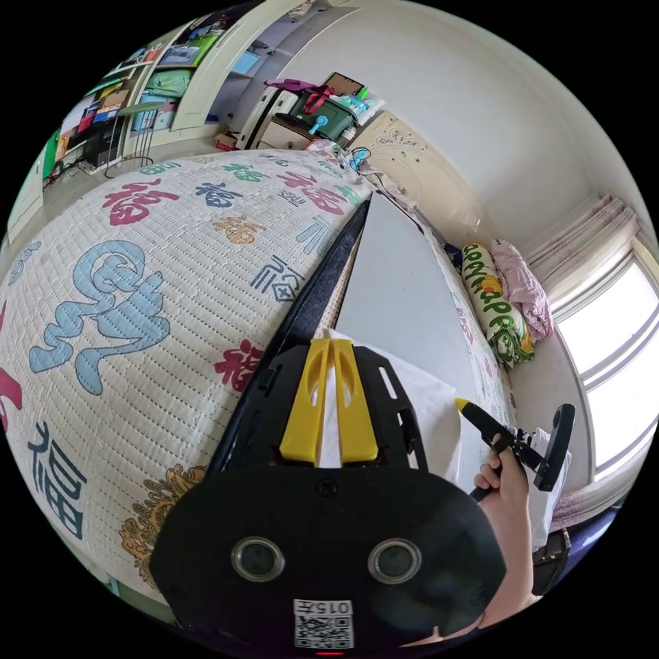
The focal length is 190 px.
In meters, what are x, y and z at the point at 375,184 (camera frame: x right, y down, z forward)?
(0.483, -1.668, 1.692)

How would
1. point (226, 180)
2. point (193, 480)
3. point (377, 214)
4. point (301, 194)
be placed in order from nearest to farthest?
point (193, 480)
point (226, 180)
point (301, 194)
point (377, 214)

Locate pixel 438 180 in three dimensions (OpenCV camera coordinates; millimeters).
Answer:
(1453, -2111, 1854)

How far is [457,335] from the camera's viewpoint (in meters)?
0.76

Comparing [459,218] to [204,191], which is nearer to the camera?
[204,191]

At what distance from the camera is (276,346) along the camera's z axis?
276mm

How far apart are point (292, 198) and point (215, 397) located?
1.987 feet

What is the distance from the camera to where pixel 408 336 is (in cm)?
48.0

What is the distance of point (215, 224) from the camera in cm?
31.5

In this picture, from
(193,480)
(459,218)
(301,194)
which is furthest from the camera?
(459,218)

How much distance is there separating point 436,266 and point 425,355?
38.34 inches

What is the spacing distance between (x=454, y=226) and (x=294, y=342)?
3.16 meters

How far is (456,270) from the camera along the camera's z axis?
6.926 ft

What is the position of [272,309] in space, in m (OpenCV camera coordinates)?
(-0.098, -0.046, 0.310)

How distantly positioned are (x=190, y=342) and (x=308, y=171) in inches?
40.64

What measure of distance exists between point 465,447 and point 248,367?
22.54 inches

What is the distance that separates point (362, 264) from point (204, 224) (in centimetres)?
40.5

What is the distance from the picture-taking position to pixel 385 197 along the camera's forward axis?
1.55 meters

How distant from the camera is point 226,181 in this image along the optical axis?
0.39 metres

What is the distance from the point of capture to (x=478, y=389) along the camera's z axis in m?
0.74

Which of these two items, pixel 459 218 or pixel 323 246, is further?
pixel 459 218

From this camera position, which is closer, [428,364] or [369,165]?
[428,364]

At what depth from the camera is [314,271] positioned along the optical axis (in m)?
0.40
